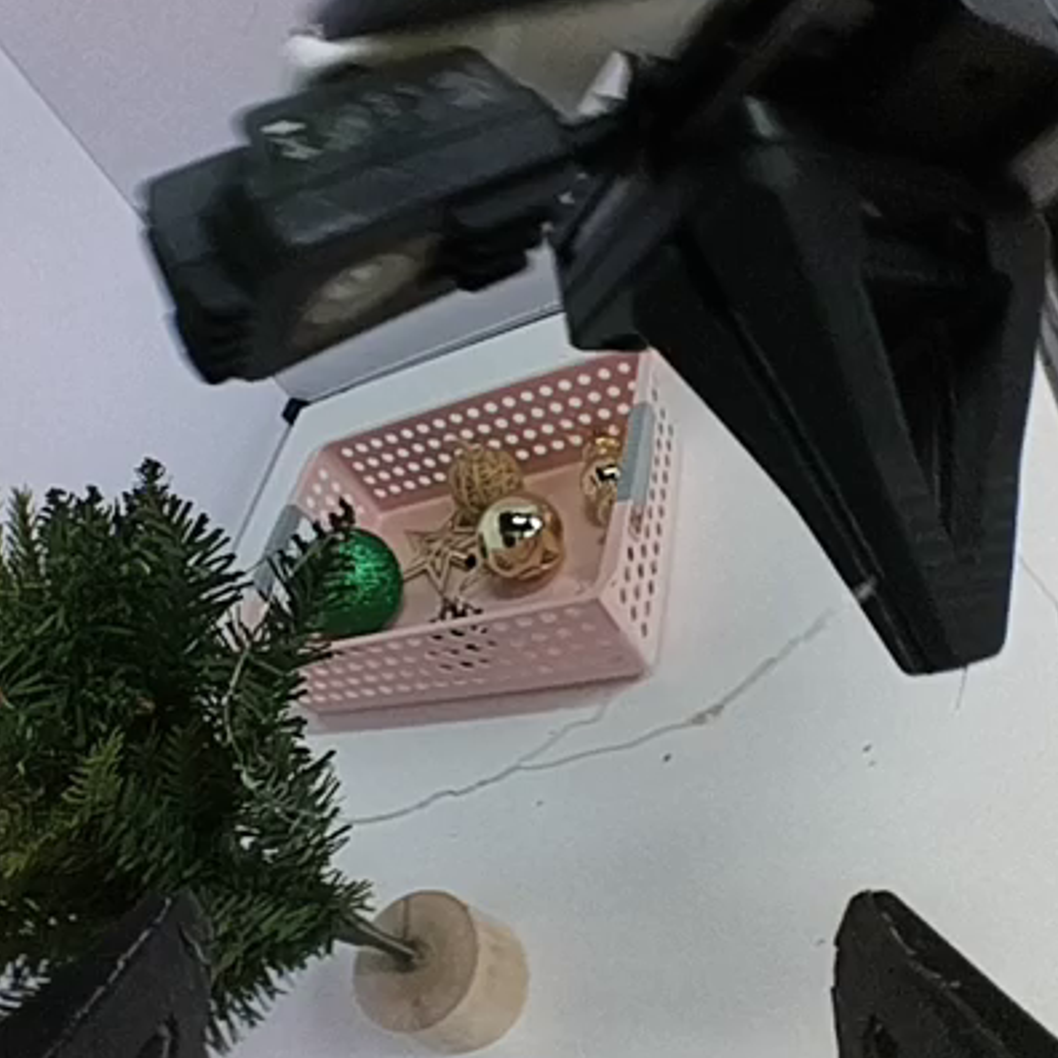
To guard the green glitter ball at 367,599 against a sideways collision with the tree, on which side of the green glitter ball at 367,599 should a bumper go, left or right?
[1] left
[2] right
1
If the gripper always grabs whichever remaining object is closest to the camera, would it grab the gold ball at 519,533 earlier than the tree?
[1] no
[2] yes
1
Sweeping a sheet leftward across the whole view, which ends up covered first: the gold ball at 519,533 or the tree?
[1] the tree
[2] the gold ball
2
Would tapping the green glitter ball at 367,599 from the left move it closer to the middle of the image?
[1] yes
[2] no
1
